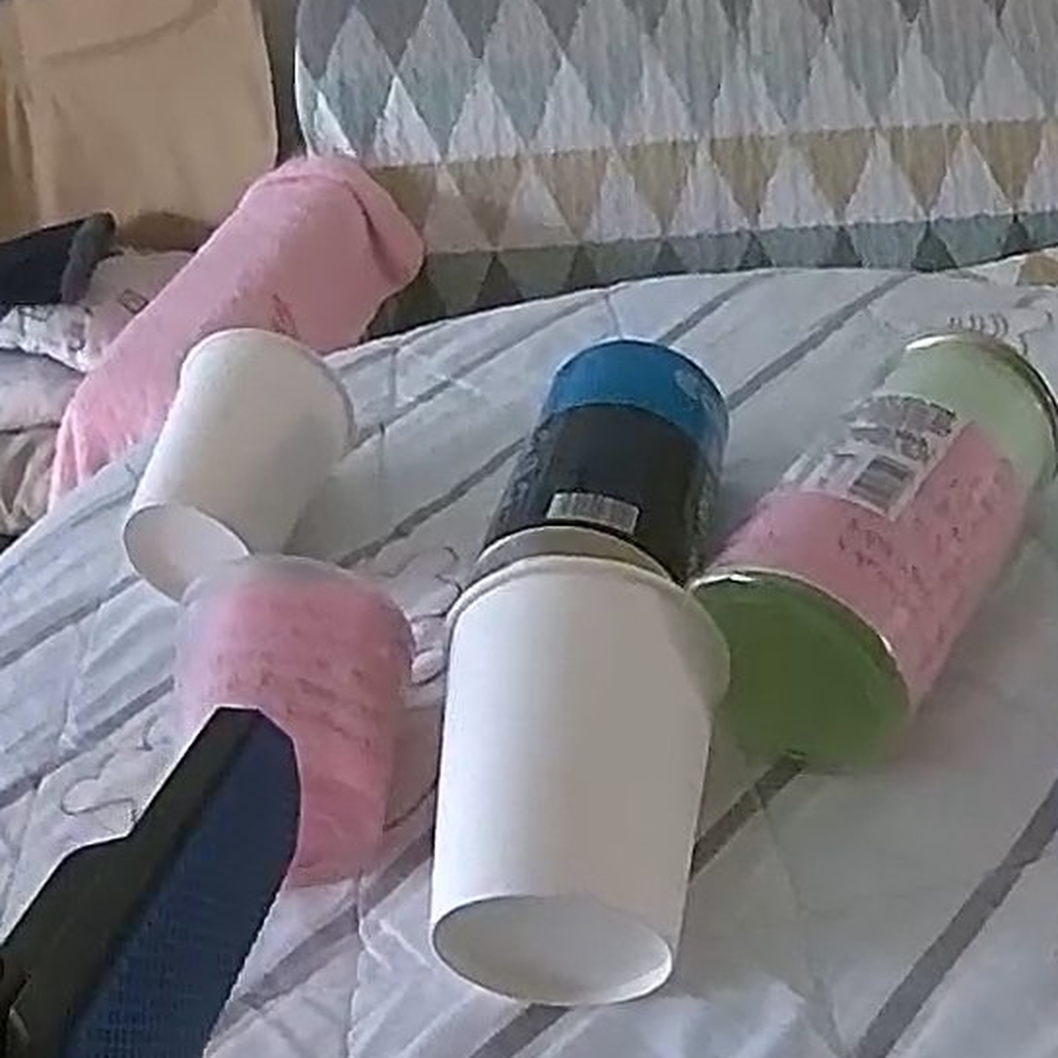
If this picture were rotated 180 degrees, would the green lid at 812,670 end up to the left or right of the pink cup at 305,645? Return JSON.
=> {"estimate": "left"}
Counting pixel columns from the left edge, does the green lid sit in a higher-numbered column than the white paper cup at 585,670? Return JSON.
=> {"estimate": "yes"}
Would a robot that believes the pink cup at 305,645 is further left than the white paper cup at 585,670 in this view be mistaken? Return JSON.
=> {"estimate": "no"}
